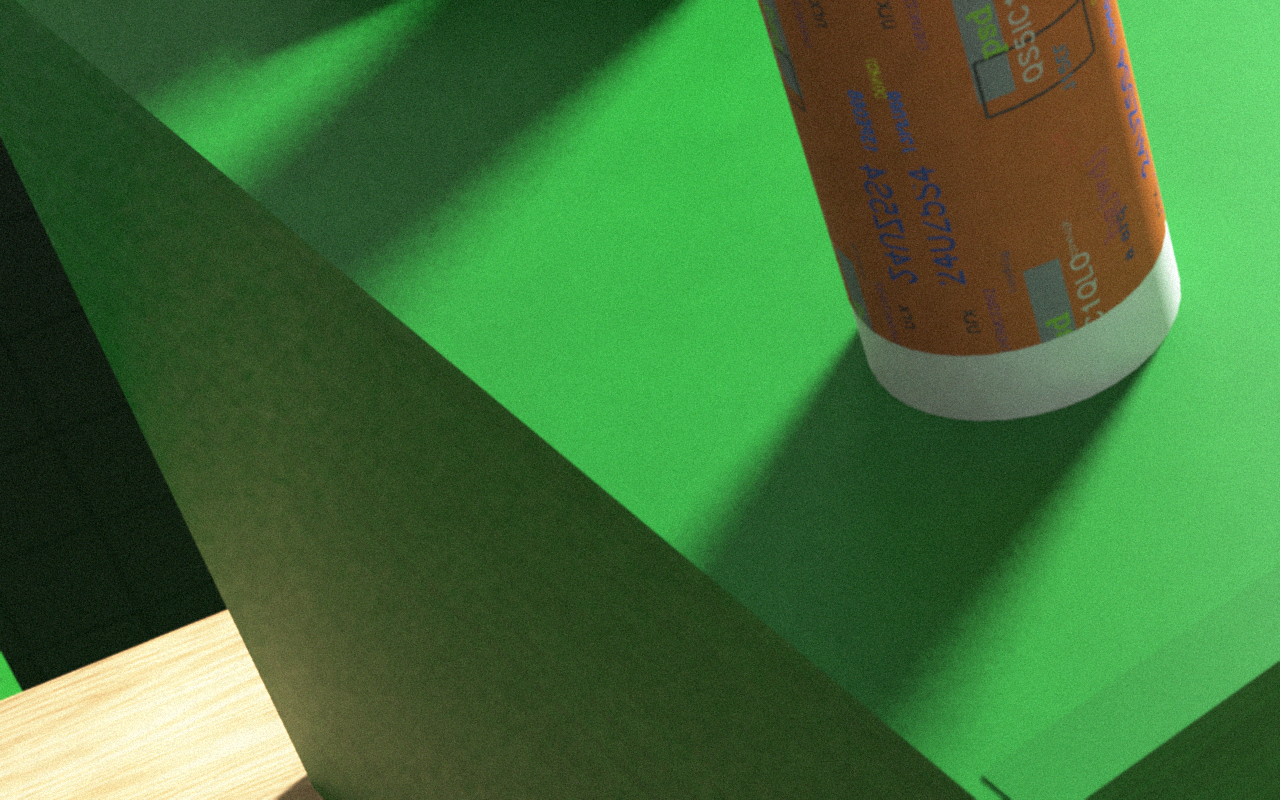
Guess how far the point at (247, 628) is from the lens.
Options: 1514 millimeters | 1030 millimeters
1030 millimeters
Order the point at (403, 765) and the point at (834, 726) by distance to the camera: which is closest?
Options: the point at (403, 765) | the point at (834, 726)
the point at (834, 726)
Is the point at (180, 529) farther from the camera than the point at (832, 797), or is it the other way around?
Options: the point at (832, 797) | the point at (180, 529)
the point at (180, 529)
Distance of the point at (498, 746) from the lens?
Options: 809 millimeters | 250 millimeters | 450 millimeters
809 millimeters
